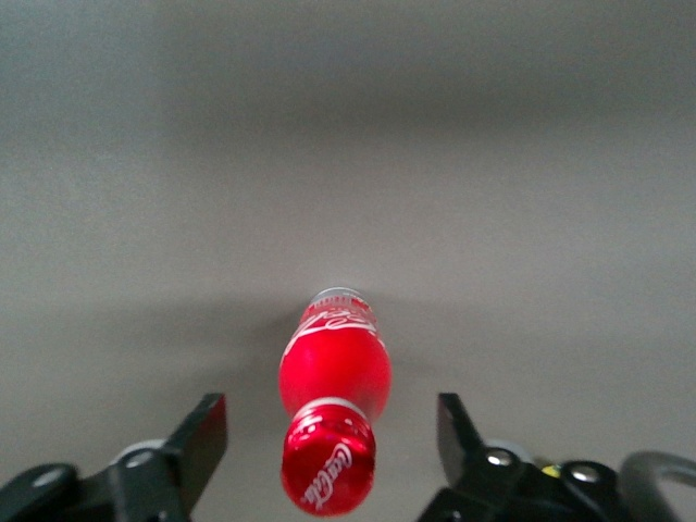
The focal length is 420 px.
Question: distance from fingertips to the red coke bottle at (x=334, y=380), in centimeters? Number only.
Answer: 1.1

